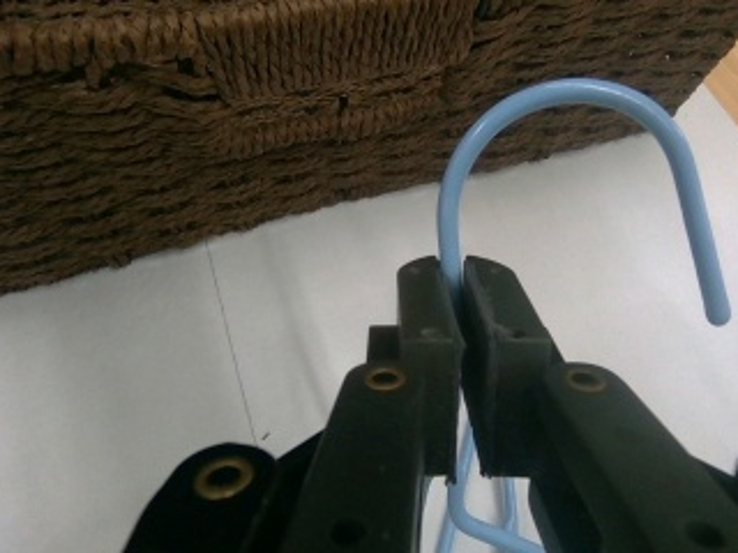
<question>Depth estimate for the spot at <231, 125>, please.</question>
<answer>16.5 centimetres.</answer>
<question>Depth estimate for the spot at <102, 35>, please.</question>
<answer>12.4 centimetres.</answer>
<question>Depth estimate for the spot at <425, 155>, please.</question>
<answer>22.4 centimetres.</answer>
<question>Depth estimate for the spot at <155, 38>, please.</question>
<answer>12.8 centimetres.</answer>
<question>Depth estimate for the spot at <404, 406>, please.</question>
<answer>6.5 centimetres.</answer>
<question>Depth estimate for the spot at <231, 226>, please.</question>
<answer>22.2 centimetres.</answer>
